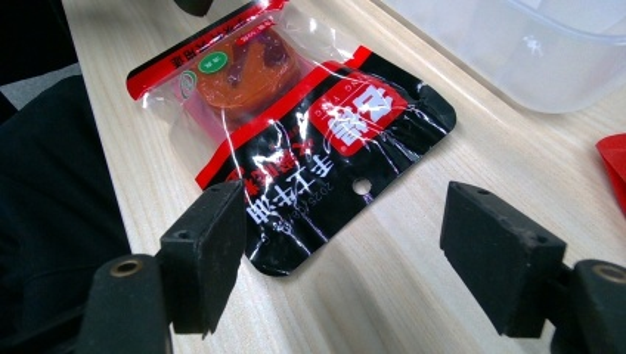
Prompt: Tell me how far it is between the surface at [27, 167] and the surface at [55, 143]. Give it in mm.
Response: 25 mm.

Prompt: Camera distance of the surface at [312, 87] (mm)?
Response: 159 mm.

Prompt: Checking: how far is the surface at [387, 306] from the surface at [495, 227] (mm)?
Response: 65 mm.

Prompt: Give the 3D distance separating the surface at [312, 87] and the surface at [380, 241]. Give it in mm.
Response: 81 mm.

